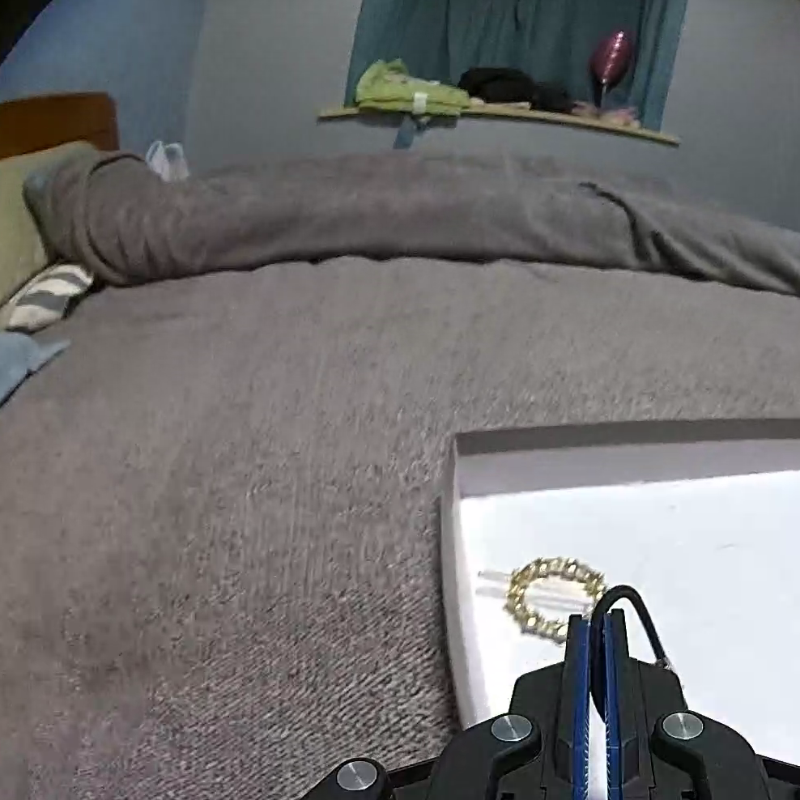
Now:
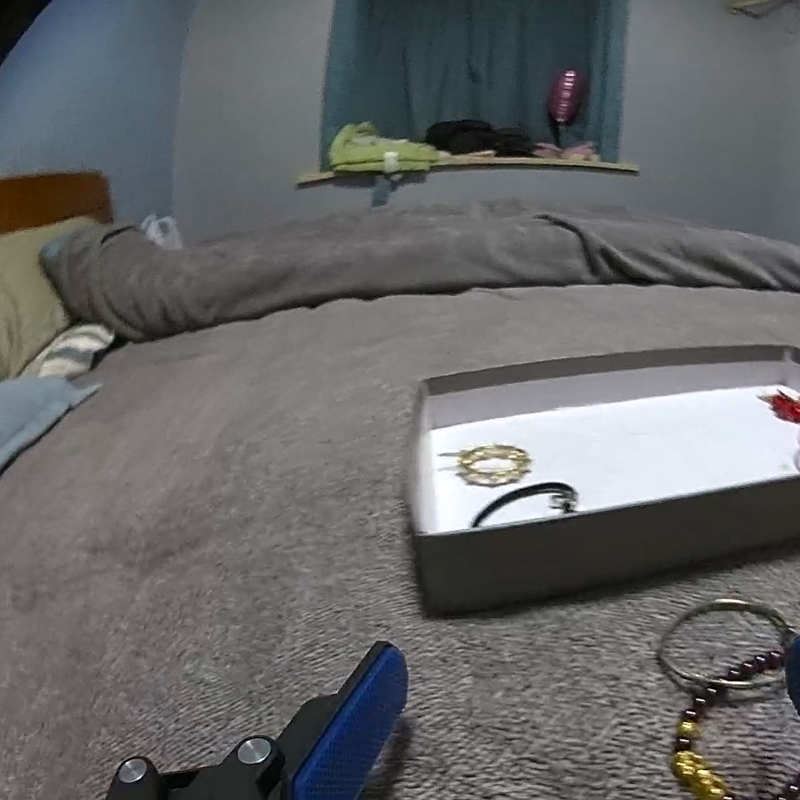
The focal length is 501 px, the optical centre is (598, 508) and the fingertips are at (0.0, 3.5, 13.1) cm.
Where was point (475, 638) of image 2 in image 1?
out of view
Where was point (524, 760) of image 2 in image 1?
out of view
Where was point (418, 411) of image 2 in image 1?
[447, 481]
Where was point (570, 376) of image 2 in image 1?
[641, 444]
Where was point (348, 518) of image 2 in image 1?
[352, 685]
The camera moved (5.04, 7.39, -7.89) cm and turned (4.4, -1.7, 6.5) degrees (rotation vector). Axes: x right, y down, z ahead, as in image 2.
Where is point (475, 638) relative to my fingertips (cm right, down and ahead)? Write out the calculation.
In image 1: out of view, so can't triangulate
Estimated depth ≈ 16.0 cm
Right of the camera ≈ -4.1 cm
Down from the camera ≈ 4.3 cm
Offset = (right, down, depth) − fingertips = (-4.1, 4.3, 16.0) − (0.0, 3.5, 13.1) = (-4.1, 0.8, 2.9) cm
Between the fingers? no
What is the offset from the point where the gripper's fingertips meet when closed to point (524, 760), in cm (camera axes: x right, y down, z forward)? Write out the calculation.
In image 1: out of view, so can't triangulate
Estimated depth ≈ 11.9 cm
Right of the camera ≈ -2.0 cm
Down from the camera ≈ 6.7 cm
Offset = (right, down, depth) − fingertips = (-2.0, 6.7, 11.9) − (0.0, 3.5, 13.1) = (-2.0, 3.2, -1.2) cm
Between the fingers? no
